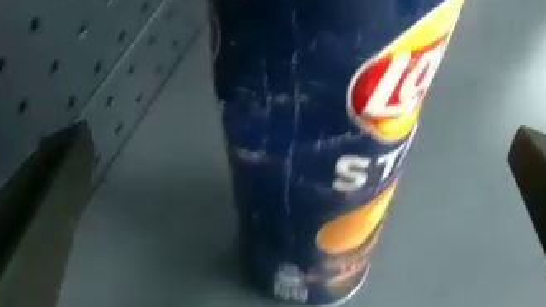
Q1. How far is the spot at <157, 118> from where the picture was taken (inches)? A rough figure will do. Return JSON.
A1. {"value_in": 14}

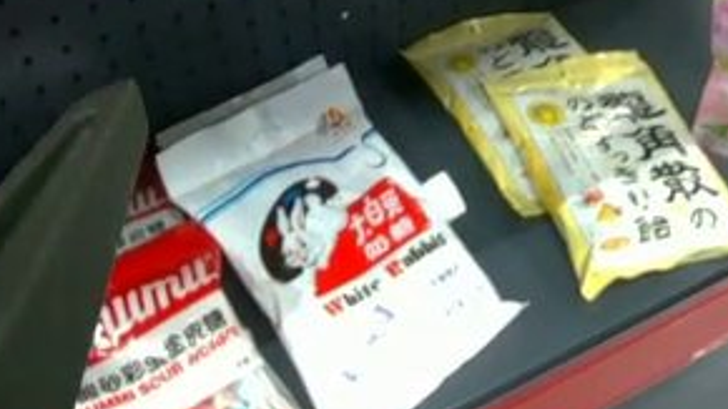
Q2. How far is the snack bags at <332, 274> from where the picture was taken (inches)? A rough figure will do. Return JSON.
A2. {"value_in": 19}

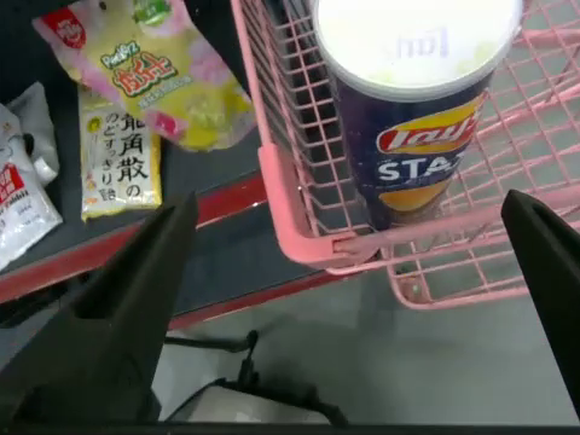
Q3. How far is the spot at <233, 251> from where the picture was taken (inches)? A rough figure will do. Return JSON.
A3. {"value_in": 38}

